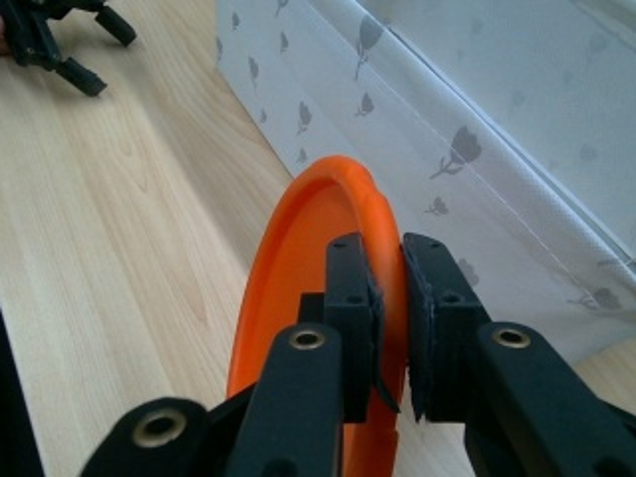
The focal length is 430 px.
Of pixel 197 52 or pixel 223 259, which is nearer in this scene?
pixel 223 259

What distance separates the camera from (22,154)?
16.25 inches

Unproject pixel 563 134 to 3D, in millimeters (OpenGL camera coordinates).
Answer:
(271, 115, -458)

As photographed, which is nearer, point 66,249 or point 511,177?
point 511,177

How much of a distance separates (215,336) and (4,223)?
0.202 metres

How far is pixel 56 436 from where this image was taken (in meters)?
0.289

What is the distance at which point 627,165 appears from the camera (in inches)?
16.14

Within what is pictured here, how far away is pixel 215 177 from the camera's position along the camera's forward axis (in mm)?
423

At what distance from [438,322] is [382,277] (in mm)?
22

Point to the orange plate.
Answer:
(311, 289)

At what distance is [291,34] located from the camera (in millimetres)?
325

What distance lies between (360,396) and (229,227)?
0.326 m

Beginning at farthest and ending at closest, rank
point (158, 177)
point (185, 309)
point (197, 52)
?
point (197, 52)
point (158, 177)
point (185, 309)

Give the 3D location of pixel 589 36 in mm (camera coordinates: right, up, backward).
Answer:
(261, 194, -395)

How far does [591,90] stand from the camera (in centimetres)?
41.5

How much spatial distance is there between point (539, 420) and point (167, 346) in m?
0.312

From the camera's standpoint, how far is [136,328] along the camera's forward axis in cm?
33.2

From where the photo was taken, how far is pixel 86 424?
11.57 inches
